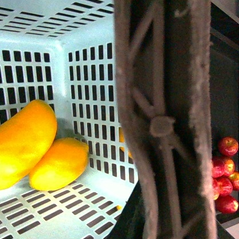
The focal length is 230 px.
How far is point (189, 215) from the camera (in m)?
0.070
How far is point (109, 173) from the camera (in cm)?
30.8
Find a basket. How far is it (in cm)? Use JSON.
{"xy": [11, 217], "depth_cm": 25.5}
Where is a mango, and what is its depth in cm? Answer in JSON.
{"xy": [16, 145], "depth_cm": 24.1}
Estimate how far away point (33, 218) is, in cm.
25.5
